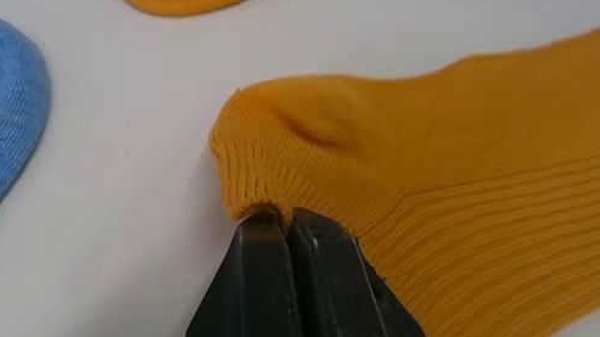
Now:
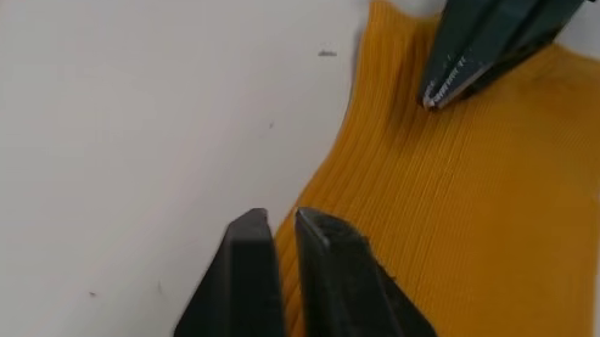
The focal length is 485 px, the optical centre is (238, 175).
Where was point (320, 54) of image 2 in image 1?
out of view
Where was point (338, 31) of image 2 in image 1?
out of view
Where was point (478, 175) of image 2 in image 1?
out of view
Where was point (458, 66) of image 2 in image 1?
out of view
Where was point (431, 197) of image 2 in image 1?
out of view
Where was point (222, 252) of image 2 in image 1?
on the gripper
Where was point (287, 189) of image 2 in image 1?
out of view
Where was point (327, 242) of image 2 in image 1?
on the gripper
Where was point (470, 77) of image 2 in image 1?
out of view
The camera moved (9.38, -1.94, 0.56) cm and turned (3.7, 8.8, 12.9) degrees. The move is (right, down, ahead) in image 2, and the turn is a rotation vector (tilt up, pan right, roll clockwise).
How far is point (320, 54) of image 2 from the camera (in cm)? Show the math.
Match in image 1: out of view, so can't triangulate
Depth by eye ≈ 18.5 cm
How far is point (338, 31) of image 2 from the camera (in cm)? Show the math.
Match in image 1: out of view, so can't triangulate
Depth by eye ≈ 19.4 cm
